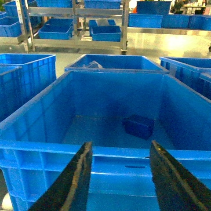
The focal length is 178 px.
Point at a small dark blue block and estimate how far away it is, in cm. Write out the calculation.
Position in the image: (138, 126)
Opposite edges: (122, 121), (153, 130)
Size in the image = sqrt((153 - 122)^2 + (130 - 121)^2) = 32 px
Real size: about 9.0 cm
Depth = focal length * real size / size in the image = 178 * 9.0 / 32 = 50.1 cm
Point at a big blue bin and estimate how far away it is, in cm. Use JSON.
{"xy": [105, 151], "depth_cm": 17.2}
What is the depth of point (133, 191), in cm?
18.3
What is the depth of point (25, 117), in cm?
25.6
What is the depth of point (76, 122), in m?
0.567
